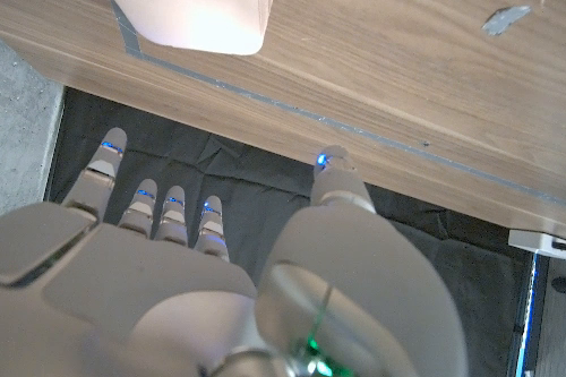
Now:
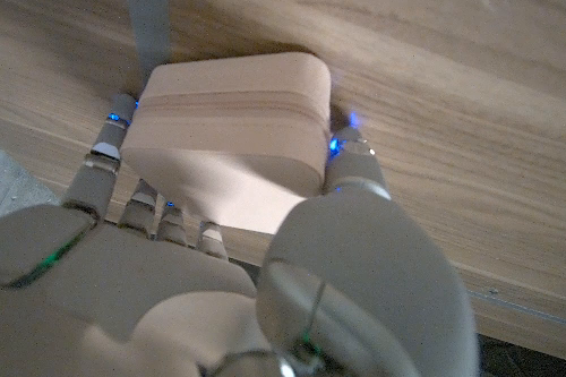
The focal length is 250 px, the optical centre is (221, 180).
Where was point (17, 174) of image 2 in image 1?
out of view
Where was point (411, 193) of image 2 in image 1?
[350, 11]
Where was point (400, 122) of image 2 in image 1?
out of view
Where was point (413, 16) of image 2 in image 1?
out of view
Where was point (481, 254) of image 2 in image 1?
[414, 94]
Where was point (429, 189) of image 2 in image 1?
[364, 4]
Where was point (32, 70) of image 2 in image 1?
out of view
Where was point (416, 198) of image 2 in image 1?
[354, 19]
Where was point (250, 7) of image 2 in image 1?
out of view
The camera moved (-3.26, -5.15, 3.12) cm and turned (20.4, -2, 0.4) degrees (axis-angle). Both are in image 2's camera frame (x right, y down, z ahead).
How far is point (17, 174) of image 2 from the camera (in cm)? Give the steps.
In image 1: out of view, so can't triangulate
Depth by eye ~ 35.8 cm
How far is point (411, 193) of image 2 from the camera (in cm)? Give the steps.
In image 1: (350, 11)
Lens distortion: small, but non-square pixels can throw off triangulation
Depth by eye ~ 17.3 cm
